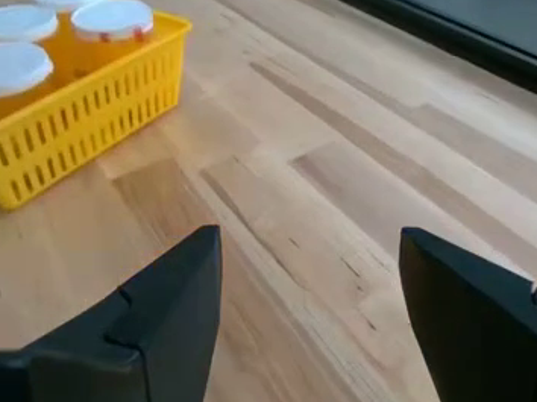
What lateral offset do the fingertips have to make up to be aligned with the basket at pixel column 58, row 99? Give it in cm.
11.4 centimetres to the left

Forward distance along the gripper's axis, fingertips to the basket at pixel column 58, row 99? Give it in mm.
137 millimetres

